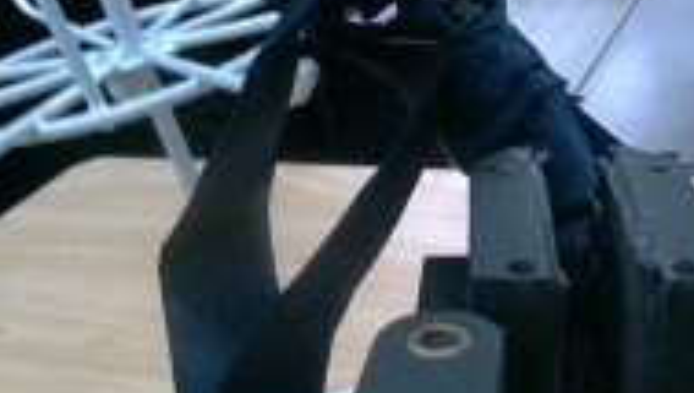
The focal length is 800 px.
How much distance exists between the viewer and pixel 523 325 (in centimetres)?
7.7

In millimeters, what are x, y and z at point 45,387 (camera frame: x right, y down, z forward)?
(-153, 100, 460)

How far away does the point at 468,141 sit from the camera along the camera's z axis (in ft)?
0.384

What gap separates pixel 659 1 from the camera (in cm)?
240.4

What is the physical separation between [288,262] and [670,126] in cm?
149.5

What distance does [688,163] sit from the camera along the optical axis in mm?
1606

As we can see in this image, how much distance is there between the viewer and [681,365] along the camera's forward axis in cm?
7.4

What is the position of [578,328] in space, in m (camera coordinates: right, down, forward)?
(0.028, 0.016, 0.092)

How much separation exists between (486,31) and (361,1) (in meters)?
0.020

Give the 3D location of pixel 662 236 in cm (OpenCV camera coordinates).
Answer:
(3.2, 0.4, 7.8)

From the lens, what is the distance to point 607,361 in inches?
3.54

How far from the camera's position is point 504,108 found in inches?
4.44

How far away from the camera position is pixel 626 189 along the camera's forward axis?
0.296ft

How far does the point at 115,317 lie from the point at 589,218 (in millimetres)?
434

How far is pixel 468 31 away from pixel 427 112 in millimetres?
13

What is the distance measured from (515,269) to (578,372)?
0.022 m

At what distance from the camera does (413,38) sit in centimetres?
11.4
